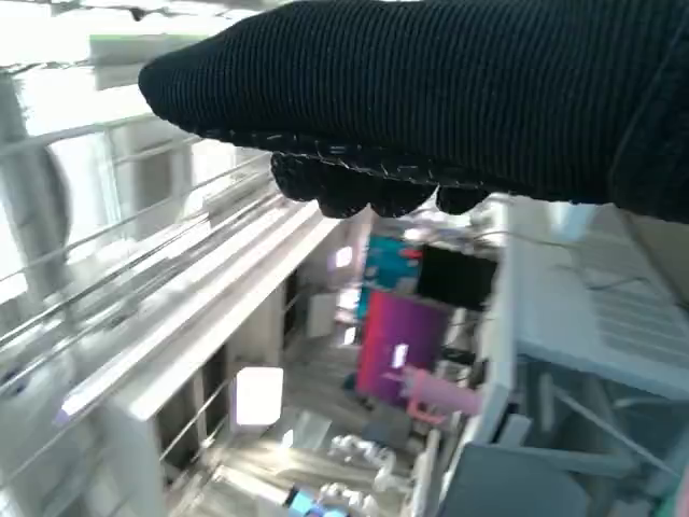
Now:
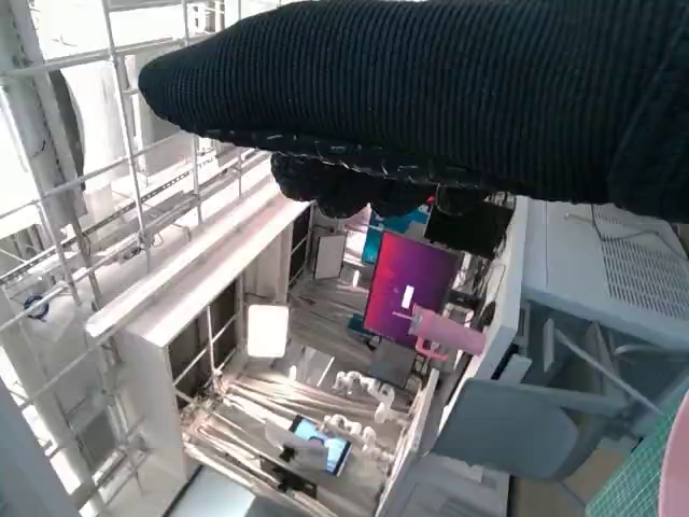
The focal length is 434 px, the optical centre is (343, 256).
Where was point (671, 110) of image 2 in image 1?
on the gripper
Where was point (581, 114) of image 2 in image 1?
on the gripper
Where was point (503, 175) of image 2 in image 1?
on the gripper
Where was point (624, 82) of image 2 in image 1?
on the gripper
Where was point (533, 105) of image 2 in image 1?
on the gripper
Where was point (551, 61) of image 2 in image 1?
on the gripper
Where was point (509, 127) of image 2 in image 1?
on the gripper
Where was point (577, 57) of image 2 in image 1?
on the gripper
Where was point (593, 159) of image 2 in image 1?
on the gripper
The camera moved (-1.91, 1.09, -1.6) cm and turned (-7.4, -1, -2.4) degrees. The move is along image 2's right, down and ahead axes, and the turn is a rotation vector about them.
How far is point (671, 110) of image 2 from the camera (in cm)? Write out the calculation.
In image 1: it moves with the camera, so can't triangulate
Depth ≈ 5.2 cm
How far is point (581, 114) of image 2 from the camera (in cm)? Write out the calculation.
In image 1: it moves with the camera, so can't triangulate
Depth ≈ 5.8 cm
